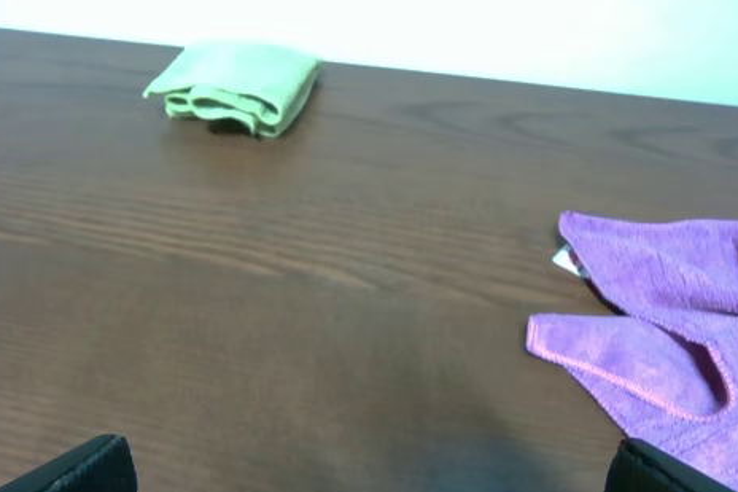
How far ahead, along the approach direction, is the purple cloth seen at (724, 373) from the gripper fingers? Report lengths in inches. about 5.8 in
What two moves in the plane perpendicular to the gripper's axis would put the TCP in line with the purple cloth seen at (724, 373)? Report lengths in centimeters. right by 18.6 cm / down by 8.7 cm
